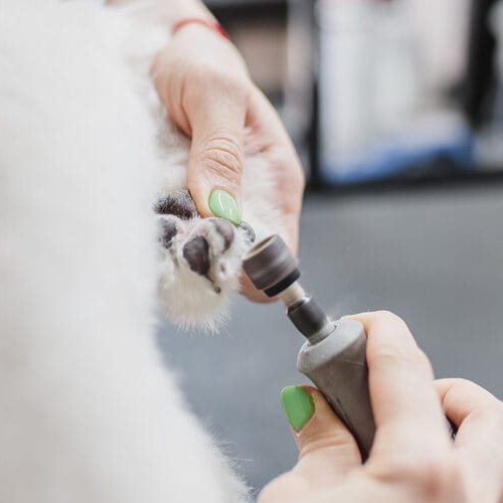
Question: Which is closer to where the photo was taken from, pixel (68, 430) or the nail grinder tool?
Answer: pixel (68, 430)

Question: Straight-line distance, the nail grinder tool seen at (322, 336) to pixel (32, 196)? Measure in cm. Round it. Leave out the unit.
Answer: 13

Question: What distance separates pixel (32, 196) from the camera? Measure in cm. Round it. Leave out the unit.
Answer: 40

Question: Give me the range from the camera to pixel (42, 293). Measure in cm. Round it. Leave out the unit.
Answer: 39

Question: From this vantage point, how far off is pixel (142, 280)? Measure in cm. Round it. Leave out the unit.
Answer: 43

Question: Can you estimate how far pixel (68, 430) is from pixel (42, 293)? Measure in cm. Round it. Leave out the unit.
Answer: 5

